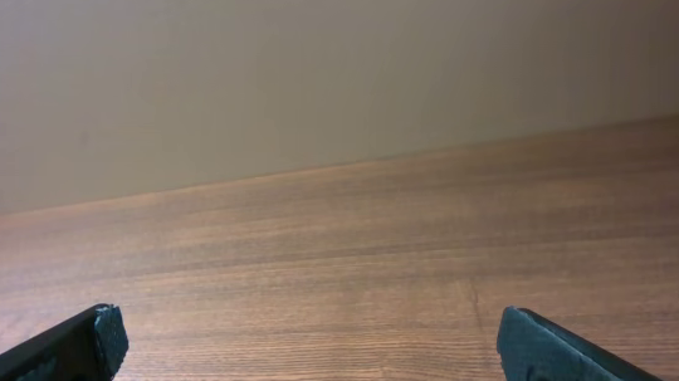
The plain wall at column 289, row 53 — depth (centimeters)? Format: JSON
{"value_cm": 54.3}
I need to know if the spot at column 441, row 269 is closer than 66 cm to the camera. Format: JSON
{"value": true}
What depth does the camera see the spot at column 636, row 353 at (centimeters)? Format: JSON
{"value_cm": 28.2}
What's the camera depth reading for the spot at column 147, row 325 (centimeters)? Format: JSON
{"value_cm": 38.4}
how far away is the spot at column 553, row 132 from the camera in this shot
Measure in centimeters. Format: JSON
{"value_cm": 58.1}
